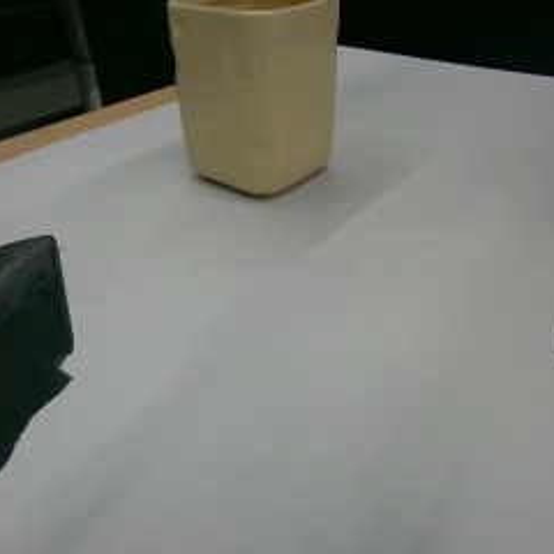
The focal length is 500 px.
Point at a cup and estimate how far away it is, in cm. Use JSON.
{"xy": [252, 45], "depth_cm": 26.4}
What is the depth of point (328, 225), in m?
0.299
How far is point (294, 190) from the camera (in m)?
0.336
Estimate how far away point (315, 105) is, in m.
0.310
